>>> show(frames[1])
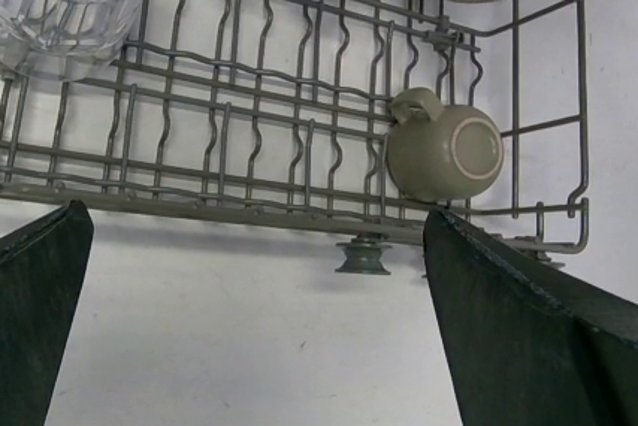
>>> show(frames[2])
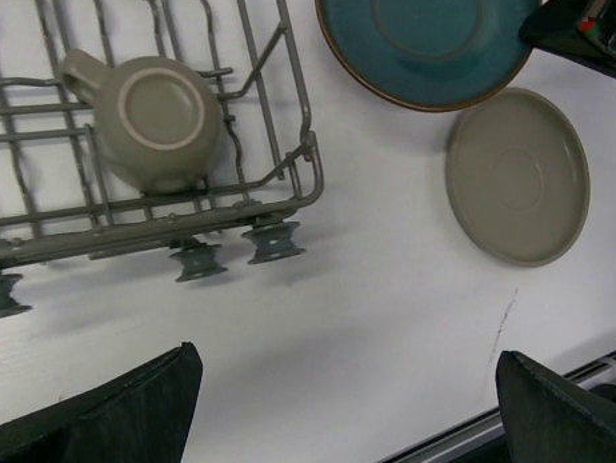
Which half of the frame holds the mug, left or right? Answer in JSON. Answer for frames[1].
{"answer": "right"}
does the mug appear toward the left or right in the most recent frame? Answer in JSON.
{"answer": "left"}
